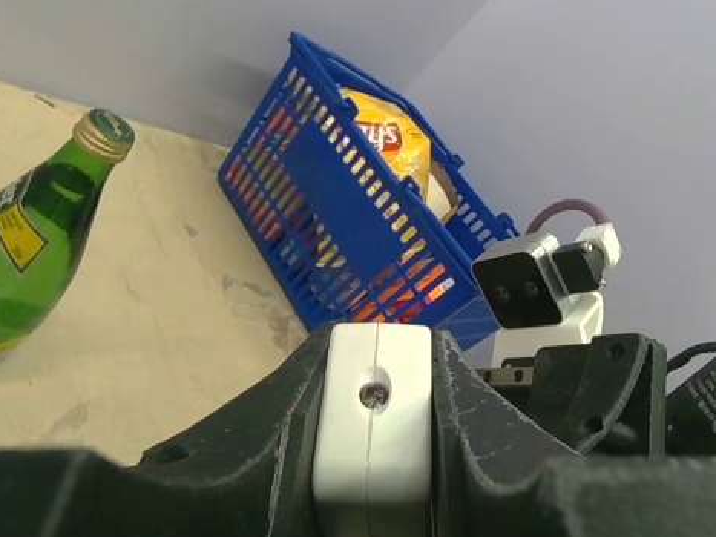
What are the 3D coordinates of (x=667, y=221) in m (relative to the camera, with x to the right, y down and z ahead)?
(0.397, -0.060, 0.728)

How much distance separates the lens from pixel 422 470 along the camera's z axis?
0.098 meters

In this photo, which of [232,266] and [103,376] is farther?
[232,266]

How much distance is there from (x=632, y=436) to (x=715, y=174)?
2.056ft

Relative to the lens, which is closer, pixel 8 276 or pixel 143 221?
pixel 8 276

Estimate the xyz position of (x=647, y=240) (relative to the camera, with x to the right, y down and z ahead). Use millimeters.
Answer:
(377, -37, 742)

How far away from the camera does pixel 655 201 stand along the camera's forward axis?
0.738 metres

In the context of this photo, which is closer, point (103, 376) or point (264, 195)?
point (103, 376)

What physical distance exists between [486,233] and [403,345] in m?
0.726

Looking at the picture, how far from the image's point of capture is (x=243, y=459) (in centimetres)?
7.6

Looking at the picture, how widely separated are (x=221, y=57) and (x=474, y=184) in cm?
39.9

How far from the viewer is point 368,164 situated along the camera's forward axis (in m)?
0.618

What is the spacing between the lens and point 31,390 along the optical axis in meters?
0.414

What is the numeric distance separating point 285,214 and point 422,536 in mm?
612

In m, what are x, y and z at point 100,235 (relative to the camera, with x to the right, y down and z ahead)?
(-0.230, -0.030, 0.559)

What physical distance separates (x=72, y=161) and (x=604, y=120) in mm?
681

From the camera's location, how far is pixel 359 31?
813 millimetres

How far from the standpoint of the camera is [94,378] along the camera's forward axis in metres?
0.452

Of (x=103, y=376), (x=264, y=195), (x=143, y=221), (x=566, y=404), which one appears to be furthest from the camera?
(x=264, y=195)

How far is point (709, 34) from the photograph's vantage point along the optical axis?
0.710 m

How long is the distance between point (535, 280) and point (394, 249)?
330 millimetres

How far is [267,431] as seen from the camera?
0.283 ft

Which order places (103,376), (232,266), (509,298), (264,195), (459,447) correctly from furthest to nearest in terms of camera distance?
1. (264,195)
2. (232,266)
3. (103,376)
4. (509,298)
5. (459,447)
